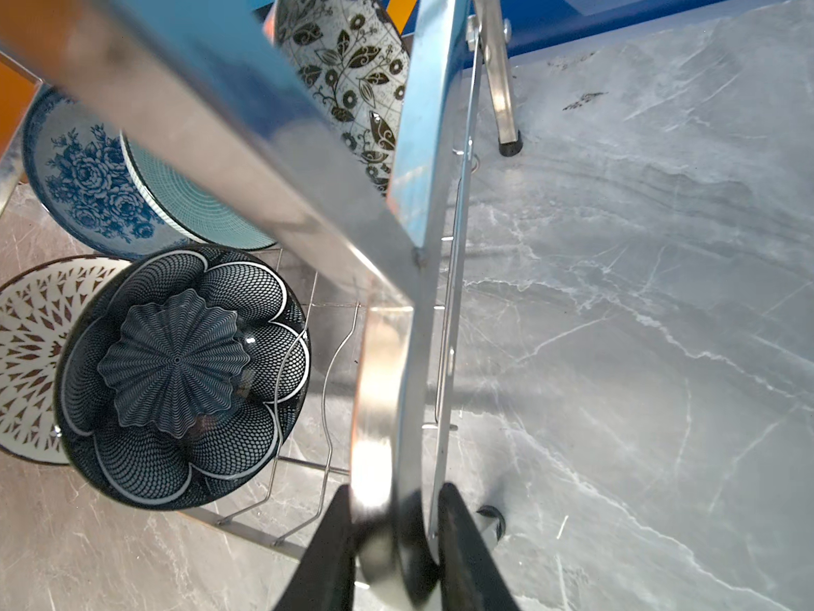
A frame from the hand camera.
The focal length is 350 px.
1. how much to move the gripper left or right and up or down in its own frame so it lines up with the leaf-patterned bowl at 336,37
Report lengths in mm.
left 34 mm / up 124 mm
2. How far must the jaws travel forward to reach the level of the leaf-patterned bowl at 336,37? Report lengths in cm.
16.5 cm
